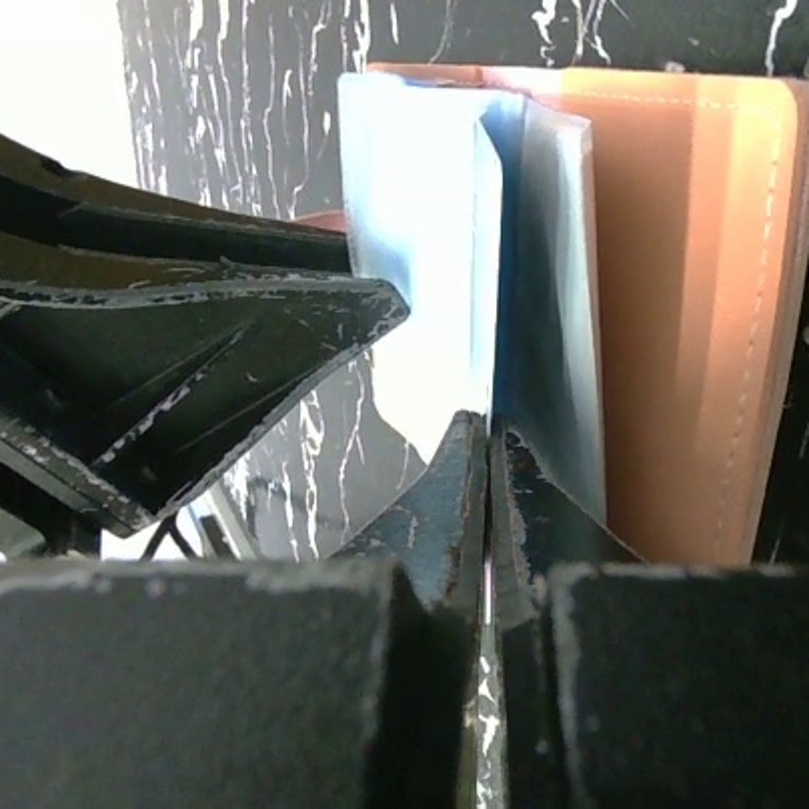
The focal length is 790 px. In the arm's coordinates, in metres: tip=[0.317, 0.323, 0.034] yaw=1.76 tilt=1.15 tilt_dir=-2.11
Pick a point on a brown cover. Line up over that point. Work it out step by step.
Brown cover: at (707, 159)
Spot straight below the gripper: (584, 419)
Error right in the picture: about 0.039 m
Error up in the picture: about 0.052 m
Picture right, in the arm's axes = (cos(yaw), sin(yaw)) = (cos(1.76), sin(1.76)) = (-0.188, 0.982)
Picture up, in the arm's axes = (-sin(yaw), cos(yaw)) = (-0.982, -0.188)
Move = error right * picture right + error up * picture up = 0.039 * (-0.188, 0.982) + 0.052 * (-0.982, -0.188) = (-0.058, 0.029) m
Target = tip + move = (0.317, 0.323) + (-0.058, 0.029) = (0.259, 0.352) m
Distance to move = sqrt((-0.058)^2 + 0.029^2) = 0.065 m
Lined up already (within 0.02 m)? 0.065 >= 0.02, so no
